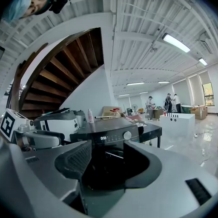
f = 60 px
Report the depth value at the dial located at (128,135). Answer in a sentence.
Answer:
Its depth is about 0.46 metres.
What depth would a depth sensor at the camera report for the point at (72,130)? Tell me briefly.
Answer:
Somewhere near 0.75 metres.
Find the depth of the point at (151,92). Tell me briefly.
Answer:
About 5.29 metres.
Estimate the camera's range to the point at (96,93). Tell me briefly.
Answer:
Close to 1.94 metres.
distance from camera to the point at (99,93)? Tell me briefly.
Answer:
Around 1.95 metres.
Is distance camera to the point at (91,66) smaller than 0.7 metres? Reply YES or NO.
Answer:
NO
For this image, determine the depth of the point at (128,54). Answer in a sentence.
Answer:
It's roughly 1.68 metres from the lens.
